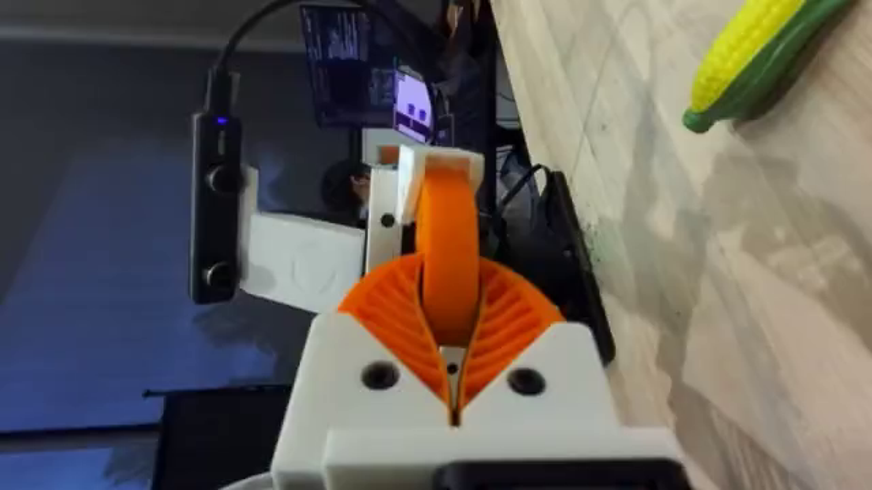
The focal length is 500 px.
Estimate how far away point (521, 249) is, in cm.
44.6
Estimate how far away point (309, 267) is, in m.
0.309
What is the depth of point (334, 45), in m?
1.652
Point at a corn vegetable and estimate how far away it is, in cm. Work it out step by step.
Position in the image: (756, 61)
Edges: (720, 30), (791, 81)
Apparent size = sqrt((791 - 720)^2 + (81 - 30)^2) = 87 px
Actual size ≈ 4.1 cm
Distance = focal length * actual size / apparent size = 500 * 4.1 / 87 = 23.6 cm
